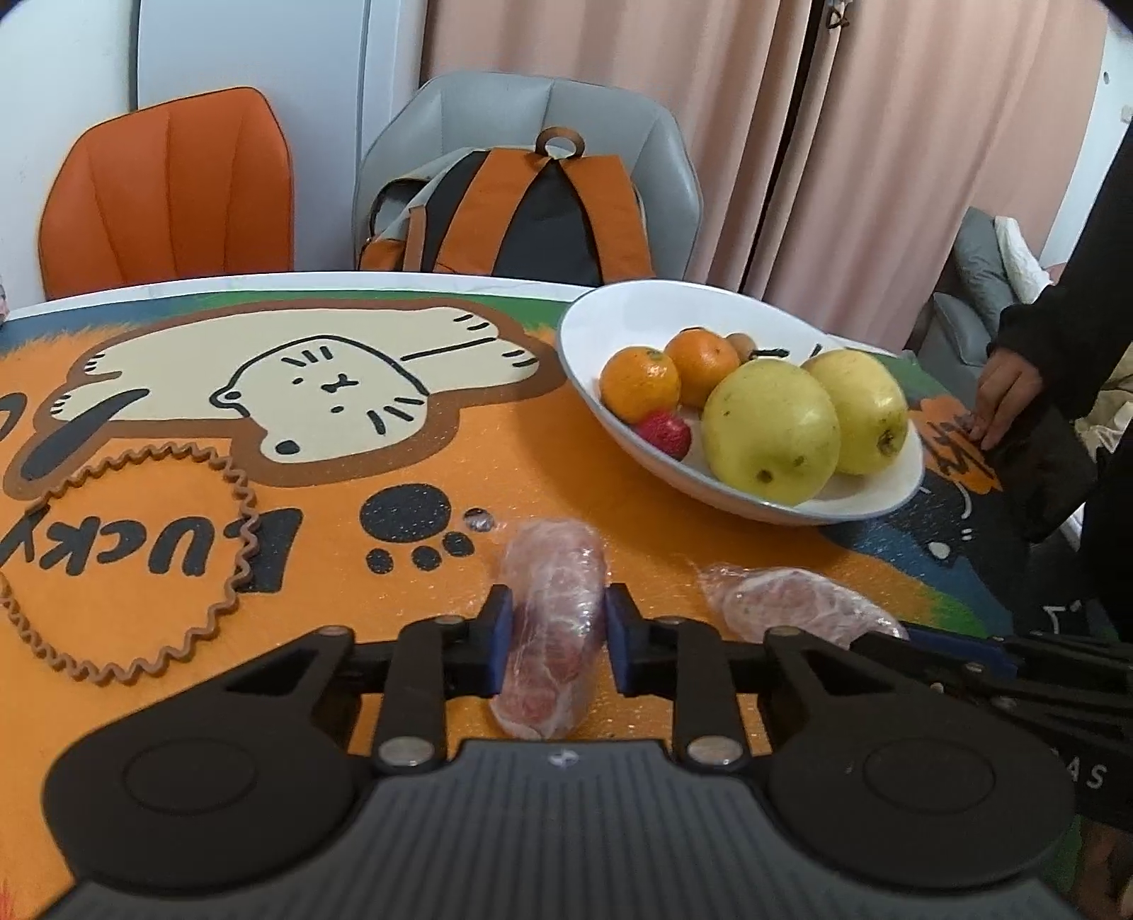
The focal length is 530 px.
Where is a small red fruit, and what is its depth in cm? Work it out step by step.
Position in the image: (663, 429)
Edges: (645, 418), (689, 446)
Apparent size = √((689 - 645)² + (446 - 418)²) = 52 px
Actual size ≈ 2.3 cm
Depth = focal length × actual size / apparent size = 530 × 2.3 / 52 = 23.4 cm
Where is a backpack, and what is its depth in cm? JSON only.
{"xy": [509, 212], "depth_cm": 56.5}
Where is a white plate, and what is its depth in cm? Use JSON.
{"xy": [611, 318], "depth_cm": 29.1}
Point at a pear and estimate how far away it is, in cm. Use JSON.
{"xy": [867, 397], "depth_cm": 21.6}
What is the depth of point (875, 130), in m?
1.115
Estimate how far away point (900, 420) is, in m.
0.215
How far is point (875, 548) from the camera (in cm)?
23.3
